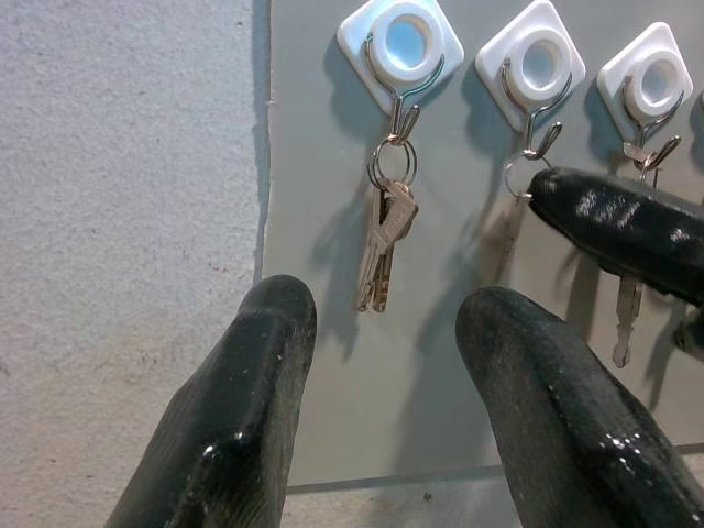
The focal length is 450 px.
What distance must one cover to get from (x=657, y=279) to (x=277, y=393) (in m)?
0.150

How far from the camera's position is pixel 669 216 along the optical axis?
0.489ft

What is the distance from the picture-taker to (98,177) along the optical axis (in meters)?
0.168

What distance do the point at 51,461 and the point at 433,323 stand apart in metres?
0.177

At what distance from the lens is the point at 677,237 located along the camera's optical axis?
0.482ft

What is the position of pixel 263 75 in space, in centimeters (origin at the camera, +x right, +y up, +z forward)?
(-3.6, 7.3, 17.2)

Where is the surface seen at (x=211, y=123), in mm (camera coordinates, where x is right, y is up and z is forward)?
(-56, 55, 172)

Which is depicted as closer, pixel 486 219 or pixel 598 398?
pixel 598 398

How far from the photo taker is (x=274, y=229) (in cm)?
18.6

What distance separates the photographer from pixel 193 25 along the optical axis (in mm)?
163

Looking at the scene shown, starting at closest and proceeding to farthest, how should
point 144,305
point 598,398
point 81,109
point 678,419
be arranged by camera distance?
point 598,398 → point 81,109 → point 144,305 → point 678,419

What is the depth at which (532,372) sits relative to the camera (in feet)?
0.227

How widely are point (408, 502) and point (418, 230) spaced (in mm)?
147

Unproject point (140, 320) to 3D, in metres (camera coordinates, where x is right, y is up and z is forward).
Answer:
(-0.089, -0.023, 0.184)

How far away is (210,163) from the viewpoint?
0.577 feet

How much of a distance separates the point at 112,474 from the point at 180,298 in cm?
8.7

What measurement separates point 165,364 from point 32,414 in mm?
55

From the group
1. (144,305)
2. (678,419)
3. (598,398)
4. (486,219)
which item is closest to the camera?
(598,398)

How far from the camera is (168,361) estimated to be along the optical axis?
19.1 cm

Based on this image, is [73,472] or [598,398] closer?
[598,398]

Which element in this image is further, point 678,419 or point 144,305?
point 678,419

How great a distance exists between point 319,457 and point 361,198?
4.96 inches

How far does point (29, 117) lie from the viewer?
15.8 cm
